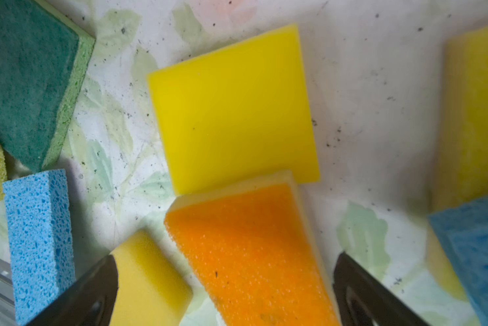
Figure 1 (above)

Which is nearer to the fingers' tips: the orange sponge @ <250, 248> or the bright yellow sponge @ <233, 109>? the orange sponge
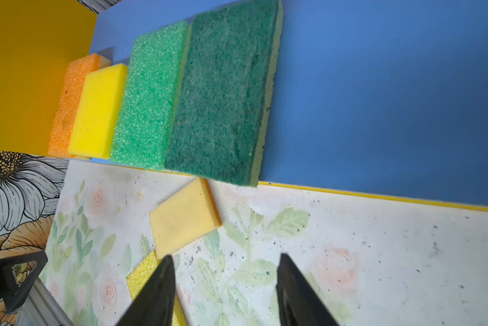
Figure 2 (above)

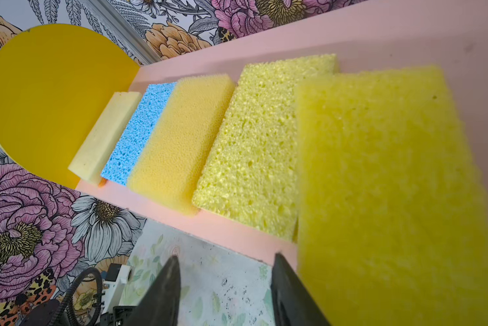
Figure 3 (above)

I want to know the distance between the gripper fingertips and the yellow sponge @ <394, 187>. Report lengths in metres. 0.077 m
